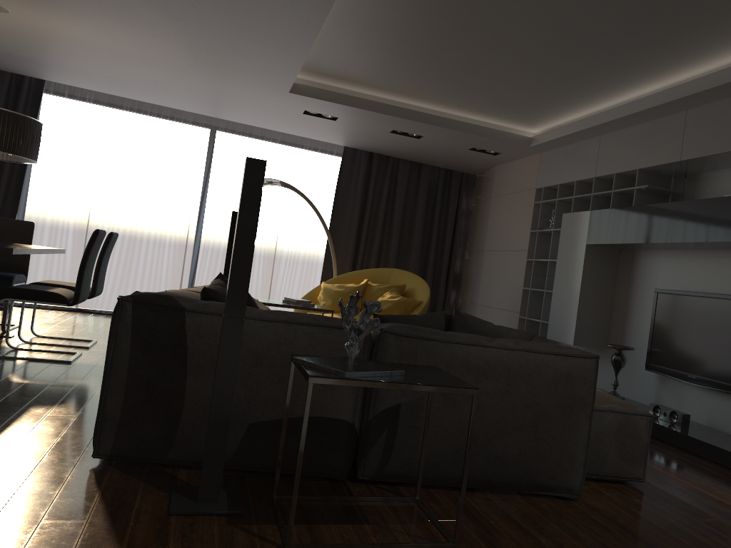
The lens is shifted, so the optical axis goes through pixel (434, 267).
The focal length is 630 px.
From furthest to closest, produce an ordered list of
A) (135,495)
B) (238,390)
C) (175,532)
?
(238,390)
(135,495)
(175,532)

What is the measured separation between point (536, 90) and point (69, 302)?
4042mm

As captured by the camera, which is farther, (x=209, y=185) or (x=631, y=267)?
(x=209, y=185)

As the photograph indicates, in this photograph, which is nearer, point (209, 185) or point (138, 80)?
point (138, 80)

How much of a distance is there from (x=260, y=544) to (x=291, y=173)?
6.81m

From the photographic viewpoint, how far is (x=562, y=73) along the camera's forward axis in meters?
4.97

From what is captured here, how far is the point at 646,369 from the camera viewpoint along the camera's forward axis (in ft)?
17.3

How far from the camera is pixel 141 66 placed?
573 centimetres

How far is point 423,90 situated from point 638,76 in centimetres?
200

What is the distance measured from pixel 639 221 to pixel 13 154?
4.81m

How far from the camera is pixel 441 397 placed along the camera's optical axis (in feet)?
8.95

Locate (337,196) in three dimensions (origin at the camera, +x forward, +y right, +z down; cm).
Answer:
(826, -128, -94)

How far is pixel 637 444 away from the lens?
3241mm

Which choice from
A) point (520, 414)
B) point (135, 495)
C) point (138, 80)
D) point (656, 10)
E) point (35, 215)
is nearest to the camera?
point (135, 495)

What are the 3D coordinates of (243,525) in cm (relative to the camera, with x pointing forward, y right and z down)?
(214, -65, 88)

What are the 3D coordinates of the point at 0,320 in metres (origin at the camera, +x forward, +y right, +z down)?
(5.96, -4.12, 0.50)

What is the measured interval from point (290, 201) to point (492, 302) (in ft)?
9.97

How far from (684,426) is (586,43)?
281 centimetres

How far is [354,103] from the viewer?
20.2 ft

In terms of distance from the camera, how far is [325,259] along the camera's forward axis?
8.21 m

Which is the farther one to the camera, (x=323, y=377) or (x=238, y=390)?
(x=238, y=390)

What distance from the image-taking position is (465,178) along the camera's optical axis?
8.99 meters

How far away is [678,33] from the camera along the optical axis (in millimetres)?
3991
